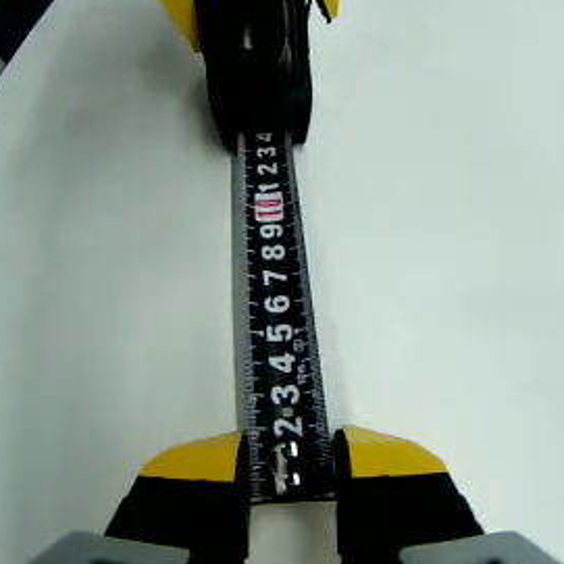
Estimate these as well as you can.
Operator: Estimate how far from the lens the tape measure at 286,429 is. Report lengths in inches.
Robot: About 4.5 in.
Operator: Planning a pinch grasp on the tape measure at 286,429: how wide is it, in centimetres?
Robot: Maybe 2.4 cm.
